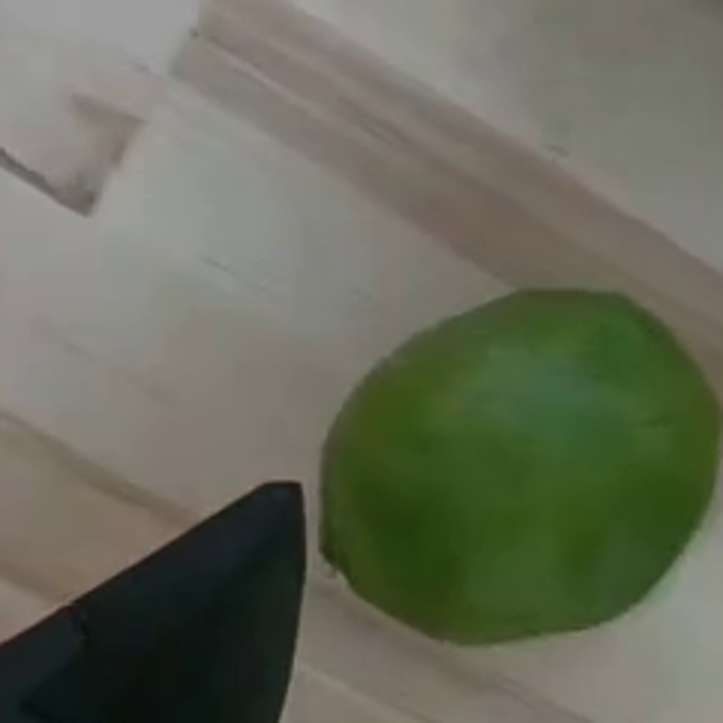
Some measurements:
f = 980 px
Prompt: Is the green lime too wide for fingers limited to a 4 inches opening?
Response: no

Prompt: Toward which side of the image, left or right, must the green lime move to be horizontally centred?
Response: left

